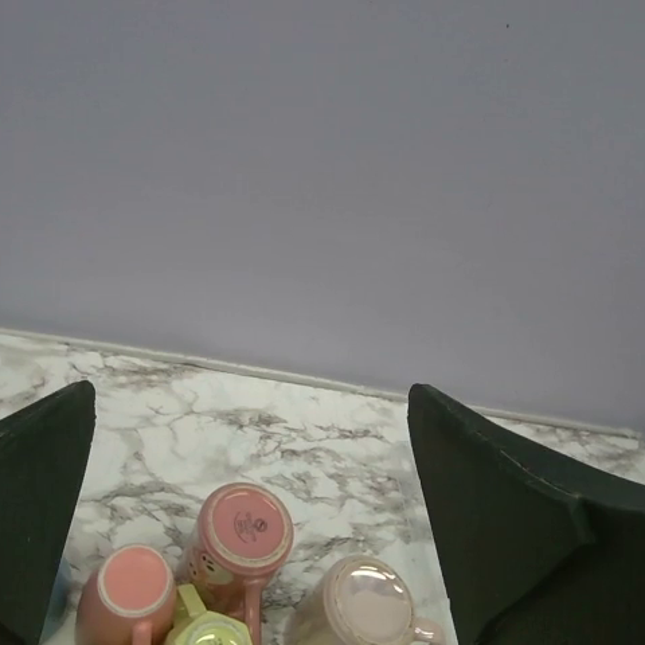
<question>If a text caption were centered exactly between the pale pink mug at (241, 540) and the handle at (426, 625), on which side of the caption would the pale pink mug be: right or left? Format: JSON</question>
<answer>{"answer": "left"}</answer>
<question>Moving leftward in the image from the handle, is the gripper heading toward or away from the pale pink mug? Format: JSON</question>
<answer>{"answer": "toward"}</answer>
